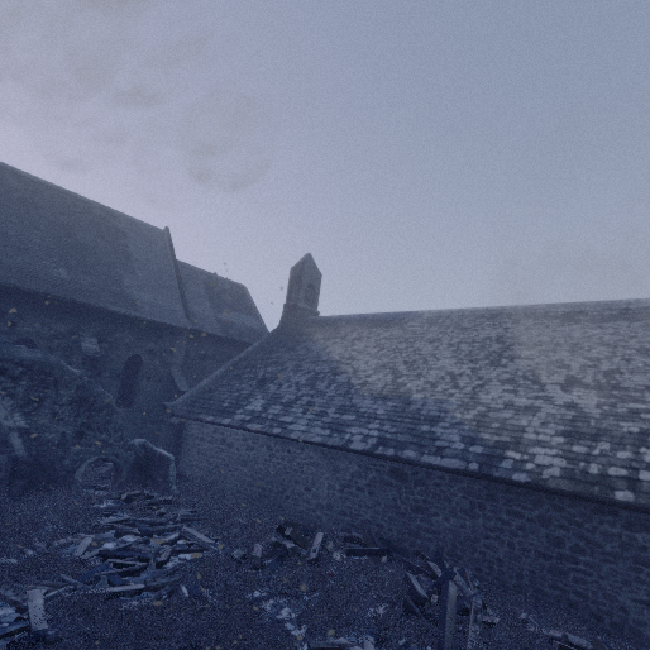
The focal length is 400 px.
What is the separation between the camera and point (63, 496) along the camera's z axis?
13.0m

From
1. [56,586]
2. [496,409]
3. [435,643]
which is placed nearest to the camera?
[435,643]

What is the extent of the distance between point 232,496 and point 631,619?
37.9 ft

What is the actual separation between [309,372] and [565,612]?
12230 millimetres

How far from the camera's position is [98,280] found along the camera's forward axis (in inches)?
779

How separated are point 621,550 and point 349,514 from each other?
6.97 m

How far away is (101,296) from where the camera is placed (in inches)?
759

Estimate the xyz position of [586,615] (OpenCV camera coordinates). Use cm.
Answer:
(544, 605, 766)

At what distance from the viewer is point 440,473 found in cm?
1044

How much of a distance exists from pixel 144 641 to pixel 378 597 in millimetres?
4367

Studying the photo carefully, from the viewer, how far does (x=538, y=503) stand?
8.74 metres

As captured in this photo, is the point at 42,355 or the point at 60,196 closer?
the point at 42,355

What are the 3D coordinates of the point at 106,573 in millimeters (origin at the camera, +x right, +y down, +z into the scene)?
(-4393, 5073, 8221)

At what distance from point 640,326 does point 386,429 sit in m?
9.04

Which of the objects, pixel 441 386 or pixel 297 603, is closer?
pixel 297 603

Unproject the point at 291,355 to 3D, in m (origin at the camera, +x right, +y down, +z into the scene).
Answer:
(-1.59, 1.63, 20.20)

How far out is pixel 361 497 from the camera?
1184cm

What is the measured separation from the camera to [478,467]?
975 cm

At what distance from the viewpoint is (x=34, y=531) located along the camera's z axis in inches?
393

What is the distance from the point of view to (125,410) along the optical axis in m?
19.9

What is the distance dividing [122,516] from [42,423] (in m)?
3.98

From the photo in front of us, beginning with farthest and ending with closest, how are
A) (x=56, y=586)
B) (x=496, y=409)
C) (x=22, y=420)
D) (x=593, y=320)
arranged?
(x=593, y=320) > (x=22, y=420) > (x=496, y=409) > (x=56, y=586)
